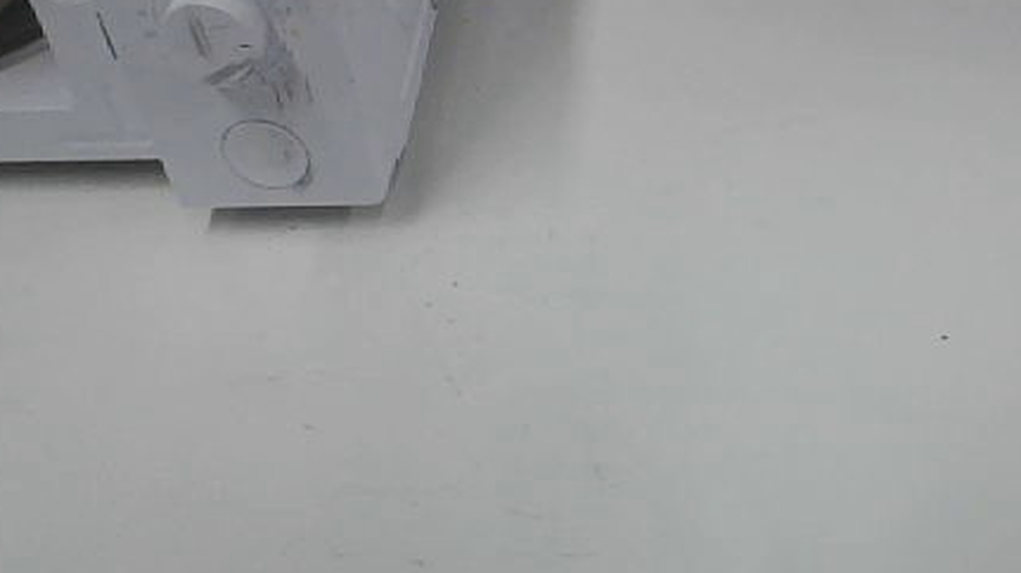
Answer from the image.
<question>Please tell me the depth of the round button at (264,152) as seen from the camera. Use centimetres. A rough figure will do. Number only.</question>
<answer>50</answer>
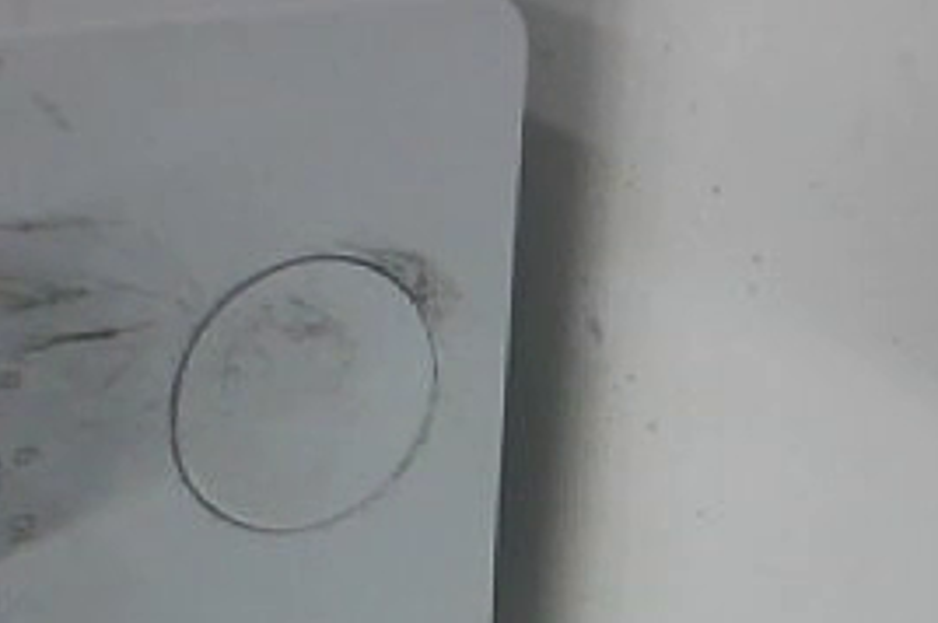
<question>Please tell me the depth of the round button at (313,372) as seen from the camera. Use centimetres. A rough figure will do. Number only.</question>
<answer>21</answer>
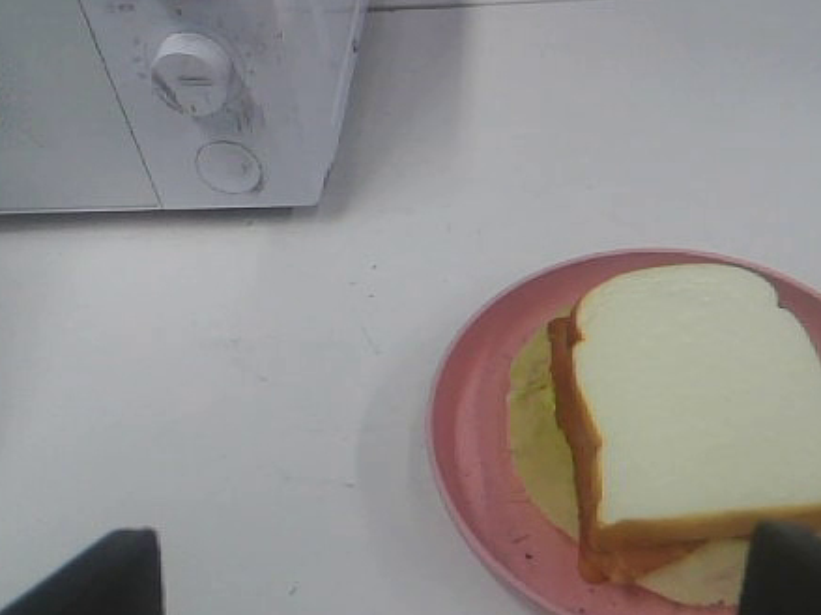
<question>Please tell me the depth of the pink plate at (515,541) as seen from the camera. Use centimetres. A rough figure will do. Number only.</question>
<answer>40</answer>
